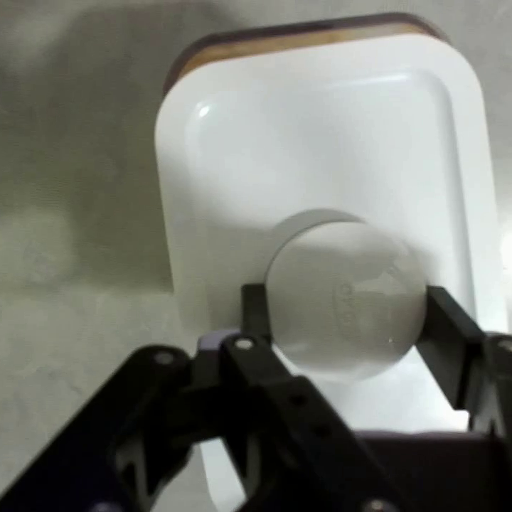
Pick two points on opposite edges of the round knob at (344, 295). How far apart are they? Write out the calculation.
Physical span ≈ 5.3 cm
Opposite edges: (339, 380), (350, 223)
Span in the image = sqrt((350 - 339)^2 + (380 - 223)^2) = 157 px
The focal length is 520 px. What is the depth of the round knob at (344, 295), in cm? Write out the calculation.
Distance from the camera = focal length * physical span / span in the image = 520 * 5.3 / 157 = 17.6 cm
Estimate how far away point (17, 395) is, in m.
0.398
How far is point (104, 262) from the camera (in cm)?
36.5
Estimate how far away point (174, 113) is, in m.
0.173
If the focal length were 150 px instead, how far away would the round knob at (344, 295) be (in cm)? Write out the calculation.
Distance from the camera = focal length * physical span / span in the image = 150 * 5.3 / 157 = 5.1 cm
